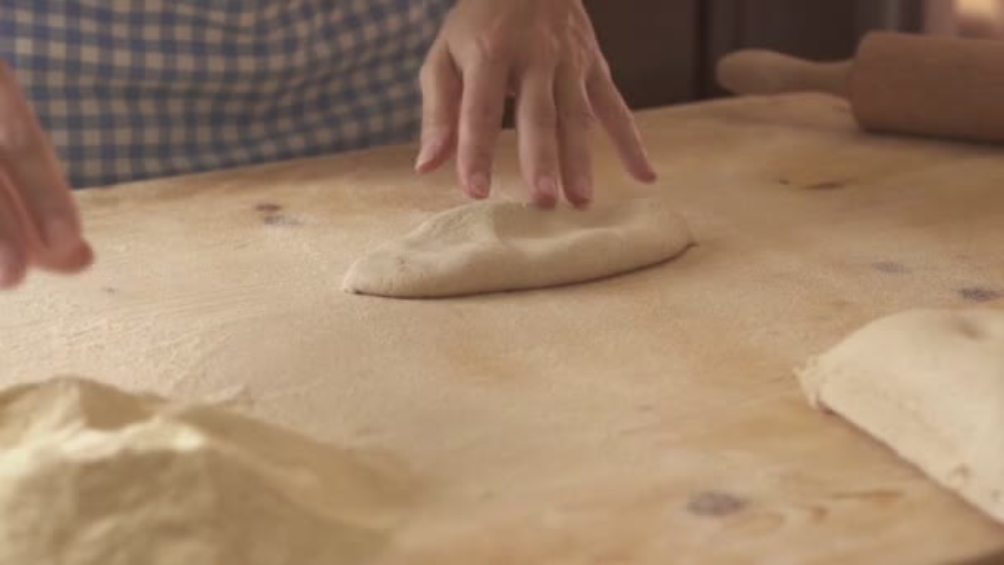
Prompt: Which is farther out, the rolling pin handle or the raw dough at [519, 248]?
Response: the rolling pin handle

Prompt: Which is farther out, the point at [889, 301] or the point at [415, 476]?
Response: the point at [889, 301]

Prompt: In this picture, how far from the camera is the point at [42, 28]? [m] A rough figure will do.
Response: 1.5 metres

